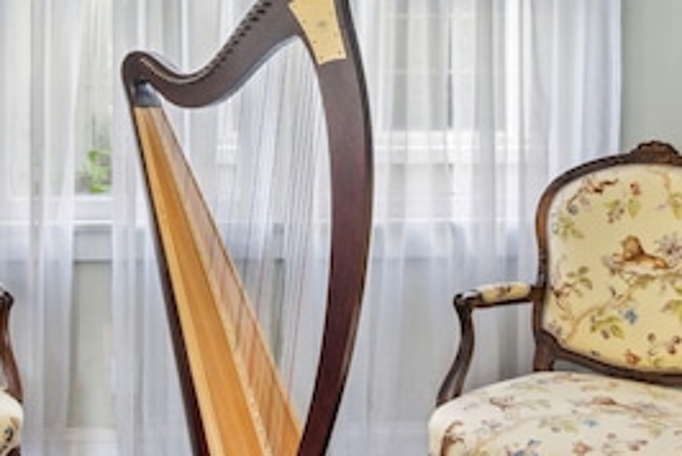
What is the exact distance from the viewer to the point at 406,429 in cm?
270

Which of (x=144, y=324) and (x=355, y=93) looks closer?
(x=355, y=93)

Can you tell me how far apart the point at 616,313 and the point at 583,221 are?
0.79 feet

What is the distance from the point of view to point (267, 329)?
199 cm

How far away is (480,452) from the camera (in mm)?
1915

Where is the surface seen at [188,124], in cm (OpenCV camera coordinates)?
(-41, -28, 233)

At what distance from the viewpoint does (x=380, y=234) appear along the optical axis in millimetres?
2593

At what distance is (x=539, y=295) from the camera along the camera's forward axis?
237cm

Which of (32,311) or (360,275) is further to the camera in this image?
(32,311)

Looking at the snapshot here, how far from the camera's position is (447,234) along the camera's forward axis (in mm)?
2609

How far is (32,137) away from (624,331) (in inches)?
65.0

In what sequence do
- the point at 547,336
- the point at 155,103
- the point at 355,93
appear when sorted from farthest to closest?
the point at 547,336
the point at 155,103
the point at 355,93

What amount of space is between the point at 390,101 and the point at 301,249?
802 millimetres

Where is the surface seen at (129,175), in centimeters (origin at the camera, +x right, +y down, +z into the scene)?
(-59, -15, 244)

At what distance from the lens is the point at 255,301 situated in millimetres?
1951

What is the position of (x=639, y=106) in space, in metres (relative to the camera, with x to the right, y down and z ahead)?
(0.89, -0.37, 2.76)

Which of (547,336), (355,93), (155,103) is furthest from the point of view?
(547,336)

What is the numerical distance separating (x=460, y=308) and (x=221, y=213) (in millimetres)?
627

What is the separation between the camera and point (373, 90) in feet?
8.39

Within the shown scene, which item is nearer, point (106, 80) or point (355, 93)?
point (355, 93)

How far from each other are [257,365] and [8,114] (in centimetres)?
109

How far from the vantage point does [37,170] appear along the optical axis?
2439mm

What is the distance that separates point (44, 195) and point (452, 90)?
1201 millimetres
